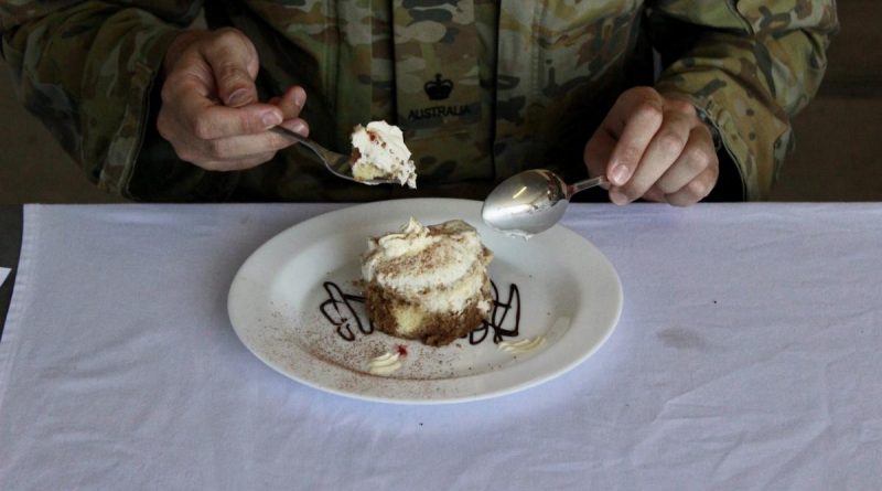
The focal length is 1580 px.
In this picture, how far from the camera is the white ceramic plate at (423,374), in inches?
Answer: About 36.7 inches.
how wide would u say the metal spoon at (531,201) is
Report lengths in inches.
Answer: About 1.6 inches.
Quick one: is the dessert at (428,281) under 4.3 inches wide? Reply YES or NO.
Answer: YES.
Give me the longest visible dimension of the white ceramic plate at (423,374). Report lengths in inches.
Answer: About 9.5 inches.
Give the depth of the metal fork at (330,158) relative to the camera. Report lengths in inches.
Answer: About 41.2 inches.
